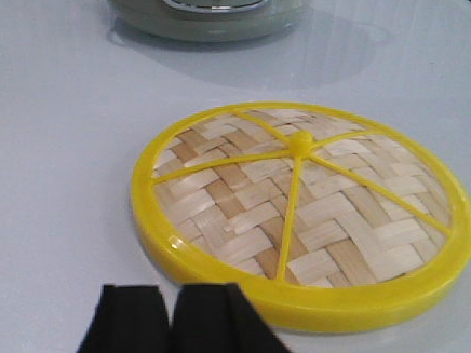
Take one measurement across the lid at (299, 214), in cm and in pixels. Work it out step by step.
Real span ≈ 20.8 cm
Edges: (138, 161), (461, 268)
Apparent span = √((461 − 138)² + (268 − 161)²) = 340 px
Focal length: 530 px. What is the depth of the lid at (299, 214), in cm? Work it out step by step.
Distance = focal length × real span / apparent span = 530 × 20.8 / 340 = 32.4 cm
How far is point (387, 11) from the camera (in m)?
0.685
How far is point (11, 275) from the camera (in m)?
0.315
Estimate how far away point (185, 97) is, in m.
0.496
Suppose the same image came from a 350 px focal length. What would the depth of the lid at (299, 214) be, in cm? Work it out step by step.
Distance = focal length × real span / apparent span = 350 × 20.8 / 340 = 21.4 cm
